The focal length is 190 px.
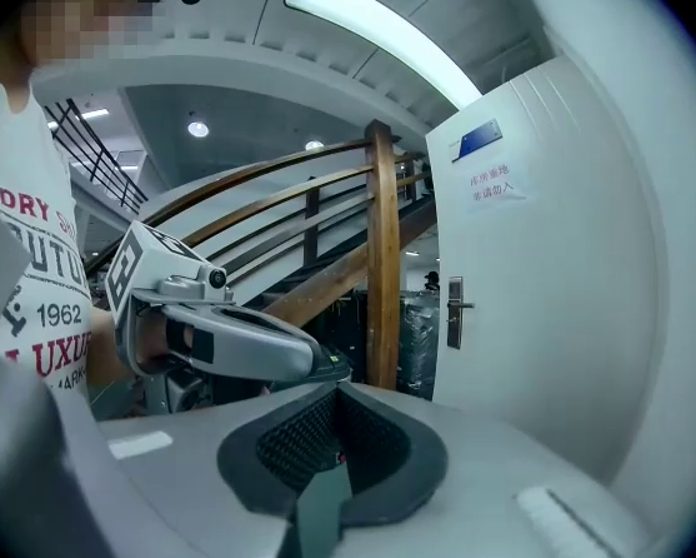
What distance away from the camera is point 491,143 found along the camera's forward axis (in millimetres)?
643

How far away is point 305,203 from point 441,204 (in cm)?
204.9

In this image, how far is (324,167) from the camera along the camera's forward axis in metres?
2.707

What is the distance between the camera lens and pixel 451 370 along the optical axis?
0.824m

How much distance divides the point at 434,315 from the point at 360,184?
7.850 feet

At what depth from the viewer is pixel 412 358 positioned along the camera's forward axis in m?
1.518

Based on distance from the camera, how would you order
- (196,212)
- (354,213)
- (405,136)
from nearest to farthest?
(405,136)
(196,212)
(354,213)

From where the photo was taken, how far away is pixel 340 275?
117.8 centimetres

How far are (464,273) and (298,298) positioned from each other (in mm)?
869

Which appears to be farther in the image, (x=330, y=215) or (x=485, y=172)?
(x=330, y=215)

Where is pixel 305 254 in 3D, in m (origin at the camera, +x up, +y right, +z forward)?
(0.330, -0.568, 2.490)

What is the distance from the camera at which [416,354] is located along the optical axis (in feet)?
4.950

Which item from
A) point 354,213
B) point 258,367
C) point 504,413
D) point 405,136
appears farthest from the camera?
point 354,213

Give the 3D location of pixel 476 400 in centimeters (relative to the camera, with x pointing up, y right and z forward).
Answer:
(-55.1, 59.8, 67.3)

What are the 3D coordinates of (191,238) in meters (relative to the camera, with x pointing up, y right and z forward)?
(0.195, -0.707, 0.708)

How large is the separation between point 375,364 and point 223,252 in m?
2.032

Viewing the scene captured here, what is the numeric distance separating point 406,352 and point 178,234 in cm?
286.6

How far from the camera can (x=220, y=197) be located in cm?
211.1

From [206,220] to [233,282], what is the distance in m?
0.881

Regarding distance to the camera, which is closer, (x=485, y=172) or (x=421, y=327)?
(x=485, y=172)

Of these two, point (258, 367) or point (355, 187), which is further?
point (355, 187)

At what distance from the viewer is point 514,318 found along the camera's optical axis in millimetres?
594

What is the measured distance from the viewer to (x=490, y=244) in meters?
0.702
